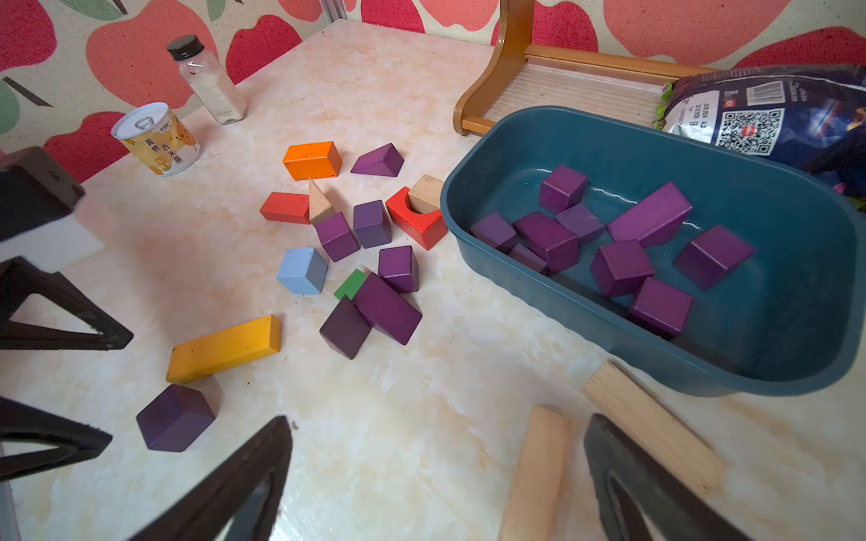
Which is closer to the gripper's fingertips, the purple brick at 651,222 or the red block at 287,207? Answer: the purple brick
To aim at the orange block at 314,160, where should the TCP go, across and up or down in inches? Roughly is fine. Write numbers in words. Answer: left six inches / up one inch
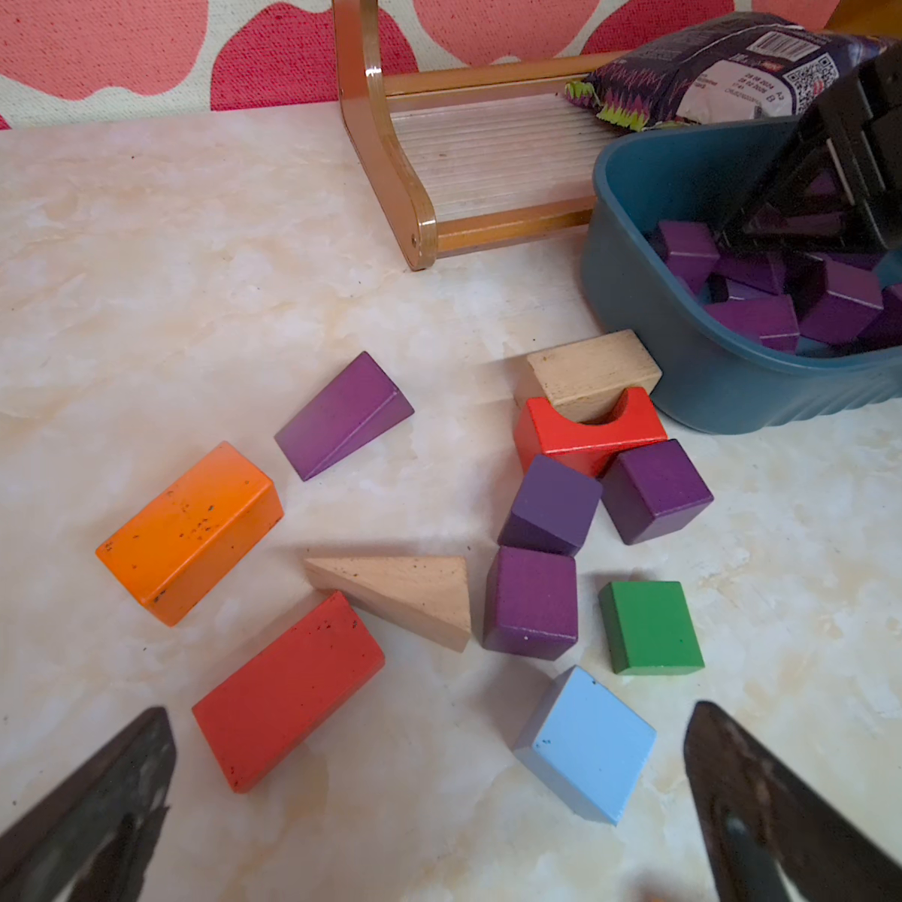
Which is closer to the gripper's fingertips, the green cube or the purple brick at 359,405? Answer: the green cube
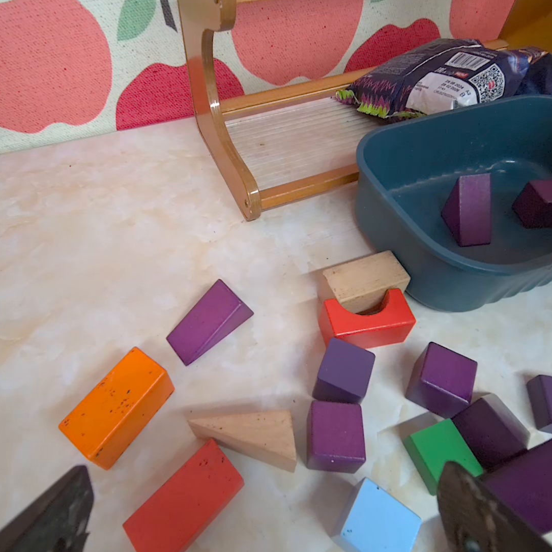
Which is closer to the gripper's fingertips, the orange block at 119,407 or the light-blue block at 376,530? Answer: the light-blue block
